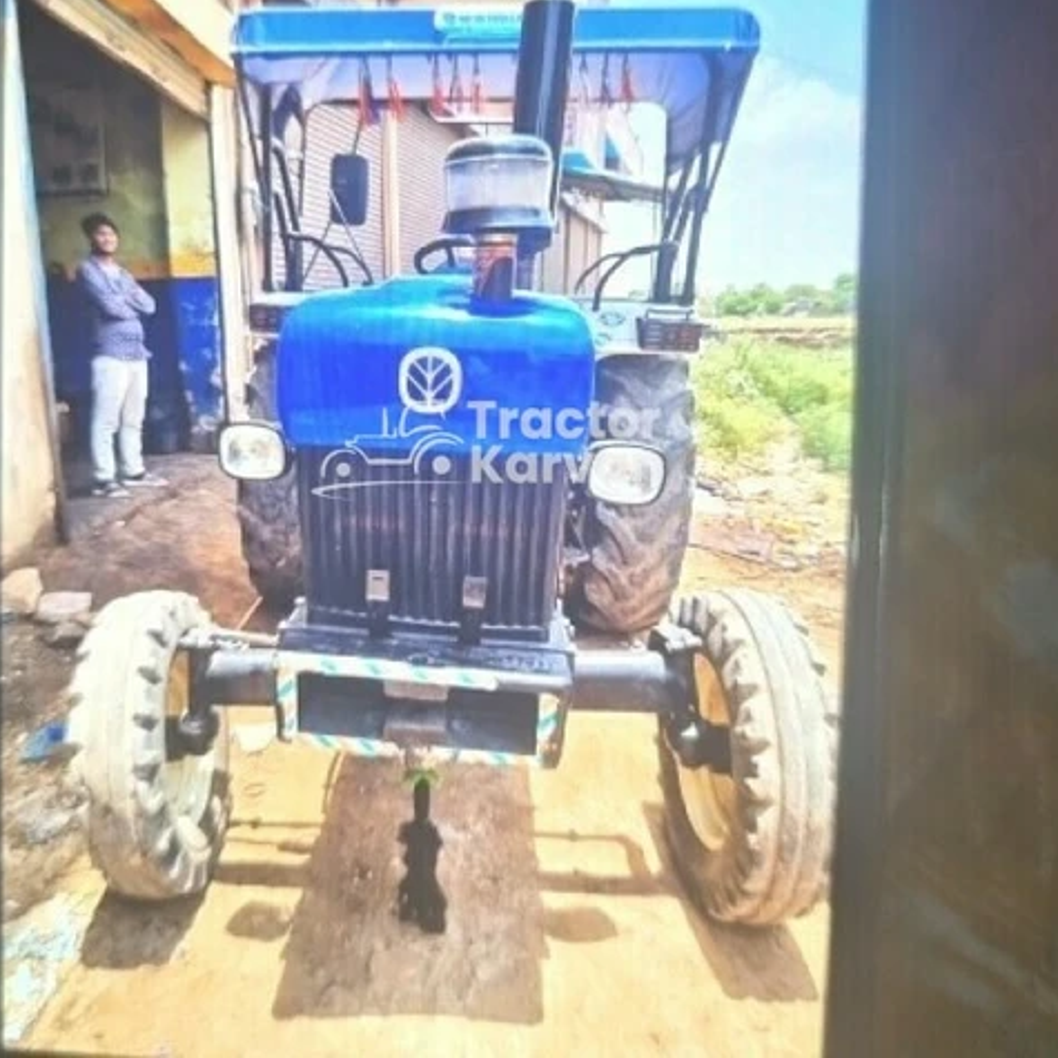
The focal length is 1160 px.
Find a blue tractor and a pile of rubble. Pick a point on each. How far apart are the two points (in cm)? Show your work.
Blue tractor: pixel (477, 482), depth ≈ 350.4 cm
Pile of rubble: pixel (45, 606), depth ≈ 347.2 cm
Difference across the image ≈ 134.9 cm
Depth difference = 350.4 − 347.2 = 3.2 cm
Distance = √(difference across the image² + depth difference²) = √(134.9² + 3.2²) = 134.9 cm
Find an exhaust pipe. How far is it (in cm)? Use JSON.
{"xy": [544, 85], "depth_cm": 336.8}
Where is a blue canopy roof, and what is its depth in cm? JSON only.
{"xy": [495, 52], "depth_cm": 341.3}
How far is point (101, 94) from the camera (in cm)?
347.7
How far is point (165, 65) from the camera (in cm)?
345.6
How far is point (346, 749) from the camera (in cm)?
346.1
